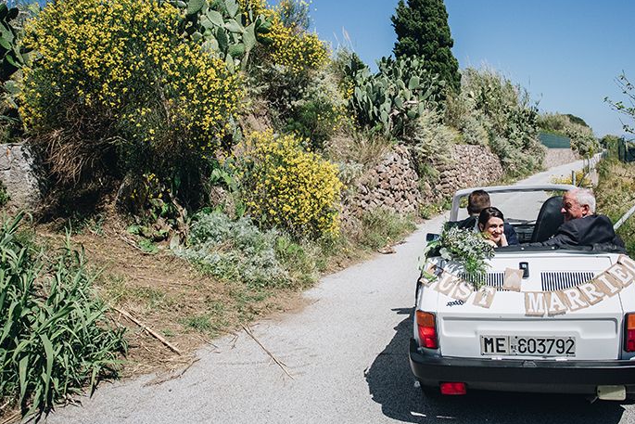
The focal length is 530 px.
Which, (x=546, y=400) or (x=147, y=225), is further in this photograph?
(x=147, y=225)

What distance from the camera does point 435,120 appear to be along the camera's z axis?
19.0 metres

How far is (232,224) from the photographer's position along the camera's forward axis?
888 centimetres

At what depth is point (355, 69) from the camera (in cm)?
1619

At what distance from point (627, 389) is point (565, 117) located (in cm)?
5518

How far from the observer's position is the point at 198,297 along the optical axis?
7072mm

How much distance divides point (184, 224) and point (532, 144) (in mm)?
27071

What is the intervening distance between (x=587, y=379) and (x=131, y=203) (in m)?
7.38

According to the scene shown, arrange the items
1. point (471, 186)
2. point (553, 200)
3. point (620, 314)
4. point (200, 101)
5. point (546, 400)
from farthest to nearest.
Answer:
point (471, 186) → point (200, 101) → point (553, 200) → point (546, 400) → point (620, 314)

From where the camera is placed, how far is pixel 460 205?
6.75m

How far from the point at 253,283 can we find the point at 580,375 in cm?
518

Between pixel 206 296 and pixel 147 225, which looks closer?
pixel 206 296

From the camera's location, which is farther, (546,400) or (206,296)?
(206,296)

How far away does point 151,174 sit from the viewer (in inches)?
339

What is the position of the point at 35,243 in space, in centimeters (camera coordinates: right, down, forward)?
(-354, 39, 682)

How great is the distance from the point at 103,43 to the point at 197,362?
4.61 meters

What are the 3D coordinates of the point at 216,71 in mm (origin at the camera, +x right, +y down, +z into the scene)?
(-1602, -2223, 8468)

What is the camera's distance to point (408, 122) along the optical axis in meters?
16.5

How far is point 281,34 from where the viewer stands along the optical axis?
42.1 ft

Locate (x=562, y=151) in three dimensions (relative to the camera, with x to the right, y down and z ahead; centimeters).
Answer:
(1822, -449, 3915)

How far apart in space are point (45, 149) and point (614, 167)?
17.4m

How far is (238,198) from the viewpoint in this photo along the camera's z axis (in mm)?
9682

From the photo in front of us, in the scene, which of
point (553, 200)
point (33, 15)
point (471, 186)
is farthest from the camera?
point (471, 186)
